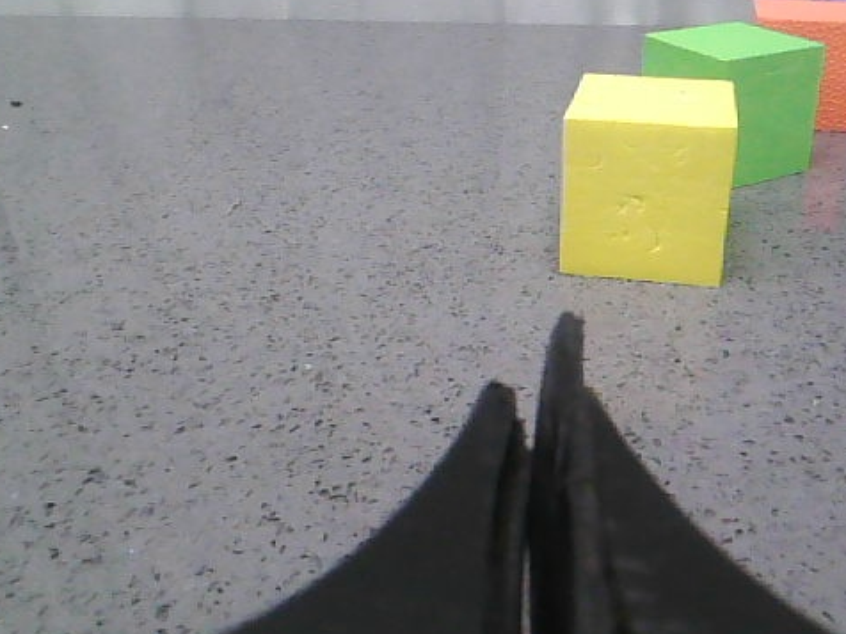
Operator: Any idea how wide the yellow cube is?
Robot: approx. 0.058 meters
Operator: what depth is the yellow cube at
Robot: approx. 0.301 meters
